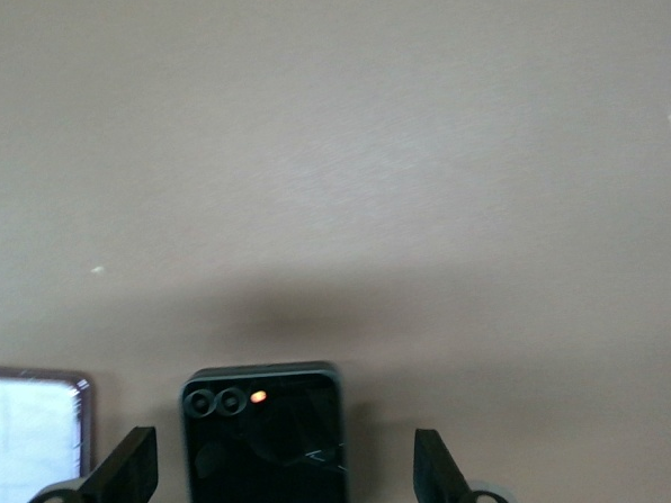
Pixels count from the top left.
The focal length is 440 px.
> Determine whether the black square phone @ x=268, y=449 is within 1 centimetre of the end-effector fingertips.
No.
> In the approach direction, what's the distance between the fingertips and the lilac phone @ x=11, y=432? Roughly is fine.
3 centimetres.
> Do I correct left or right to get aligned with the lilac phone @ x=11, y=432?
Left.
